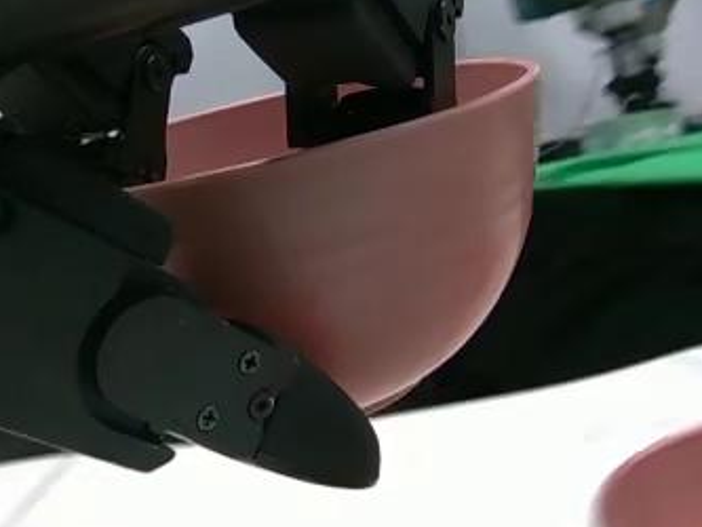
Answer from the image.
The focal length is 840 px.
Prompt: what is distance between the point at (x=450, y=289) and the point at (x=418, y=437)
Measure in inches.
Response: roughly 12 in

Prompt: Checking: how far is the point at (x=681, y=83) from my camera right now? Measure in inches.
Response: 82 in, roughly.

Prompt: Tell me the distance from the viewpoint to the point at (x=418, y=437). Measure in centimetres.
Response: I'd estimate 44 cm.

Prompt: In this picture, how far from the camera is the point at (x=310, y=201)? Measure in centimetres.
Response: Roughly 12 cm from the viewpoint.

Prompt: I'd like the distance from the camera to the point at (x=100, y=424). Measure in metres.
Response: Somewhere near 0.11 m.

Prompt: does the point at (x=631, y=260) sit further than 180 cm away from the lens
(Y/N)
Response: N

